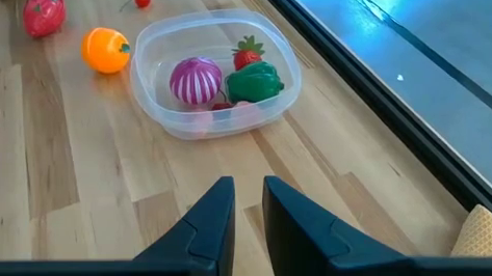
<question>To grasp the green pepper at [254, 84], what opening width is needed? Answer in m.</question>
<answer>0.053</answer>
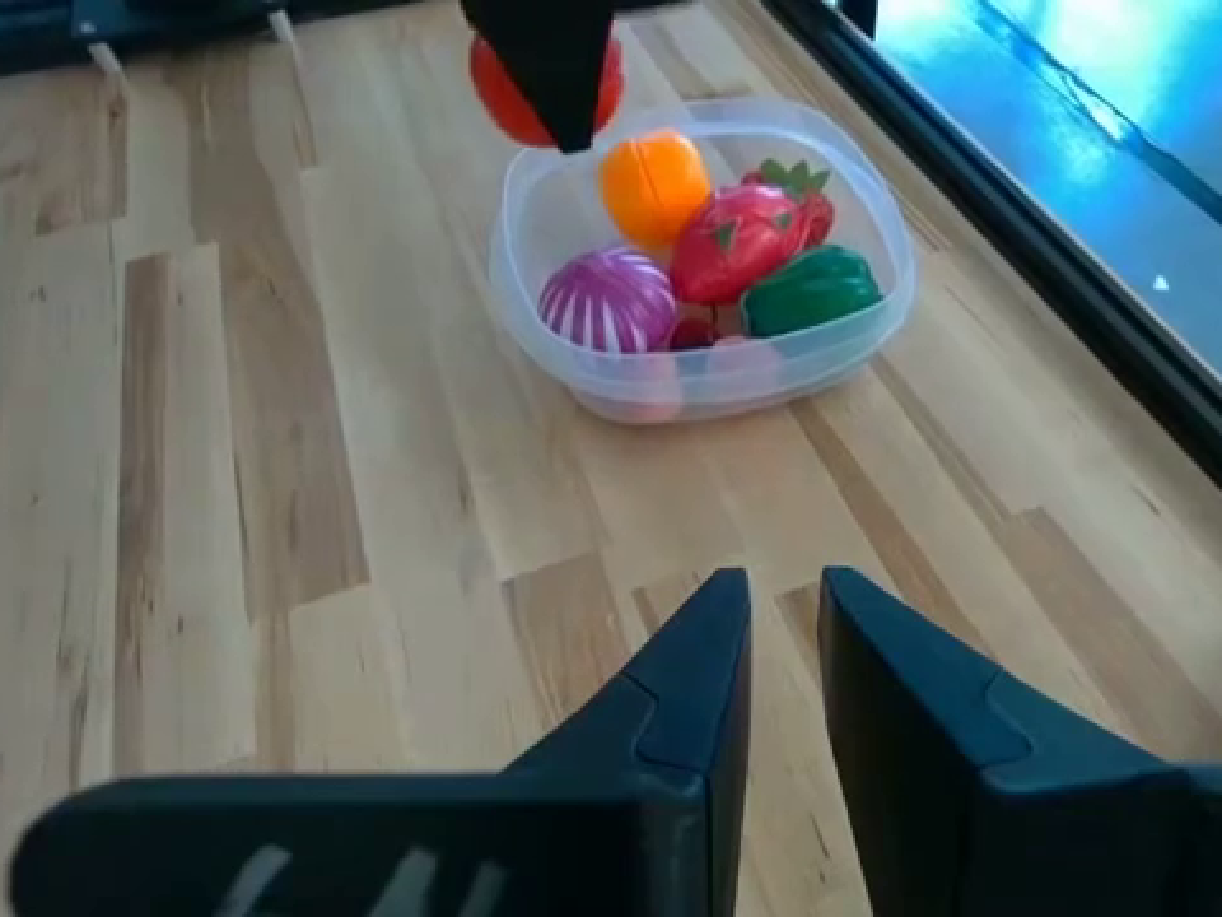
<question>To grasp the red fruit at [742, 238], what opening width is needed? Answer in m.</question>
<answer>0.040</answer>
